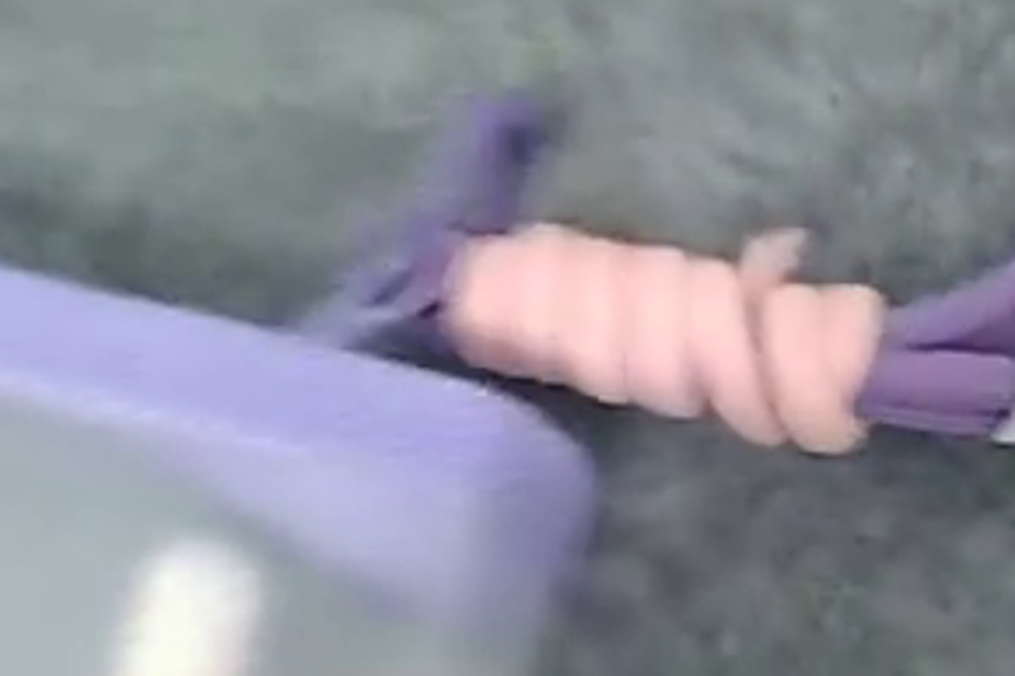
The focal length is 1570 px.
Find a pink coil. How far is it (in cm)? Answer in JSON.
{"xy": [673, 334], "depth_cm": 15.8}
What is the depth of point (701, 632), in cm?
16.3
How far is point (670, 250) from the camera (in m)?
0.16
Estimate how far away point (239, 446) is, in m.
0.15
